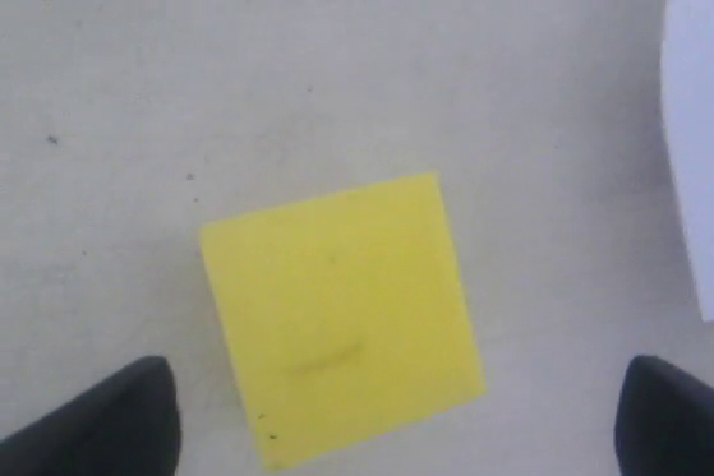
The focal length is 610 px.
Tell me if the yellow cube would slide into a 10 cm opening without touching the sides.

Yep

